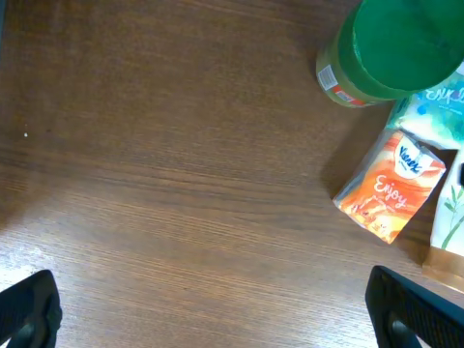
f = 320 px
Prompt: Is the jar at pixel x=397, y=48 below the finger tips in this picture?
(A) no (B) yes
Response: (A) no

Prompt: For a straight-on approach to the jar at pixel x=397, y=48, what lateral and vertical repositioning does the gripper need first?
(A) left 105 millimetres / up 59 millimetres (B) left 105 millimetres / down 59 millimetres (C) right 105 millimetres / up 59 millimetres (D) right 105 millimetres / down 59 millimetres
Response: (C) right 105 millimetres / up 59 millimetres

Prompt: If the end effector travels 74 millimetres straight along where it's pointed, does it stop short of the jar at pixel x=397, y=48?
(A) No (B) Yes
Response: (B) Yes

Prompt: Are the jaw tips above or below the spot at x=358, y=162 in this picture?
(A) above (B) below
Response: (B) below

